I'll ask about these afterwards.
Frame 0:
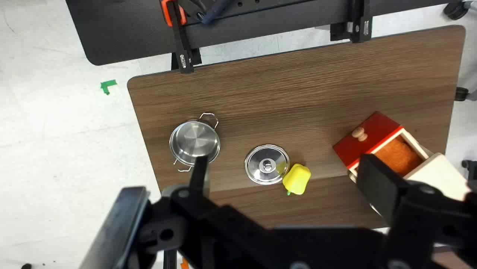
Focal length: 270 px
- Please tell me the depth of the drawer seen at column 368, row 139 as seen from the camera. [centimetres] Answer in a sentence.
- It's roughly 51.8 cm from the lens.
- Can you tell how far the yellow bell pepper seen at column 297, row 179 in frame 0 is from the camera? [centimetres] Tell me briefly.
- Maybe 58.2 cm.
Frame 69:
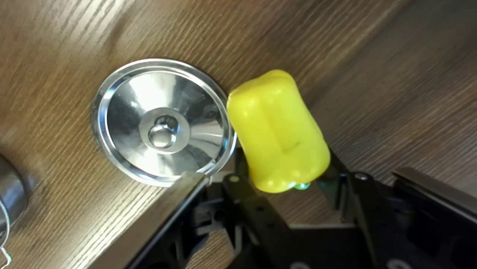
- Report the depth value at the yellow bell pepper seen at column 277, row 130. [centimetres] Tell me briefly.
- Somewhere near 14.6 cm.
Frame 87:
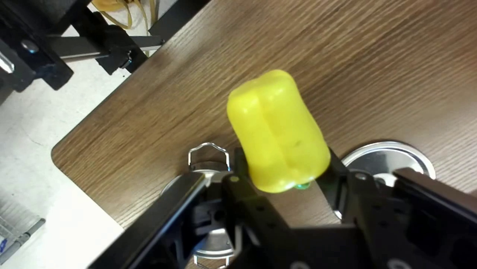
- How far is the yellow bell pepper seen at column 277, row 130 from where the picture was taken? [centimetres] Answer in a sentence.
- I'd say 14.9 cm.
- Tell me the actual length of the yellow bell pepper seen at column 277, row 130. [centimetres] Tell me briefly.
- 6.5 cm.
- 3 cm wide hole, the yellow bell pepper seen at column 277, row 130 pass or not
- No
